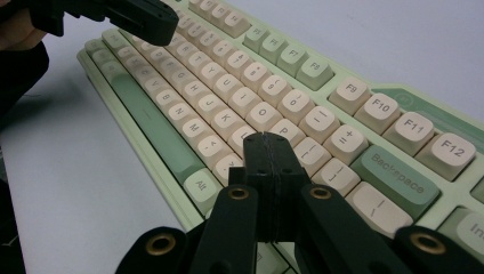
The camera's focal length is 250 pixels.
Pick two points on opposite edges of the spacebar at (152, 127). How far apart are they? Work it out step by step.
Real size ~ 1.8 cm
Edge pixels: (144, 134), (165, 118)
Apparent size = sqrt((165 - 144)**2 + (134 - 118)**2) = 26 px
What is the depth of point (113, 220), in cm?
16.4
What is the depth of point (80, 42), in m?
0.293
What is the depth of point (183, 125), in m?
0.163
